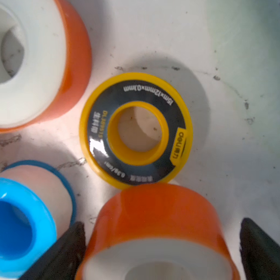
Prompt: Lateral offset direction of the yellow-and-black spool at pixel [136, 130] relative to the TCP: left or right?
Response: Aligning the TCP with the yellow-and-black spool at pixel [136, 130] requires a shift to the left.

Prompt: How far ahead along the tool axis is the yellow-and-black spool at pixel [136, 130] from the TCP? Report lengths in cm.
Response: The along-axis distance from the fingertips to the yellow-and-black spool at pixel [136, 130] works out to 3.1 cm.

